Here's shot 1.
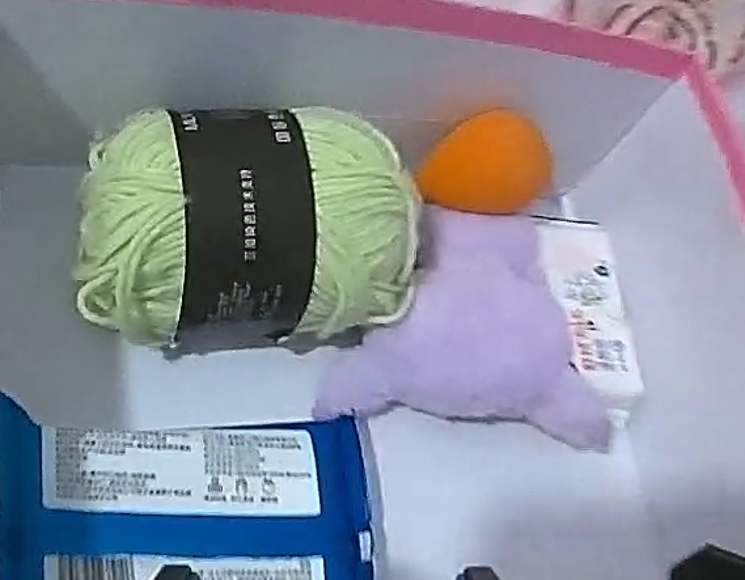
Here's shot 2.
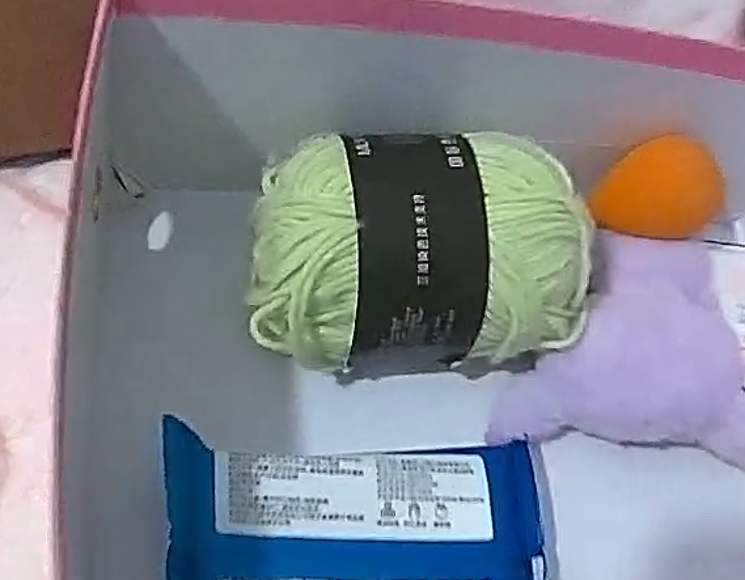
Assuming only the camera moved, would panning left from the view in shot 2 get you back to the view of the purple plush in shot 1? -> no
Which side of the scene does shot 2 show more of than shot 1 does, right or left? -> left
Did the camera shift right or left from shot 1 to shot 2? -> left
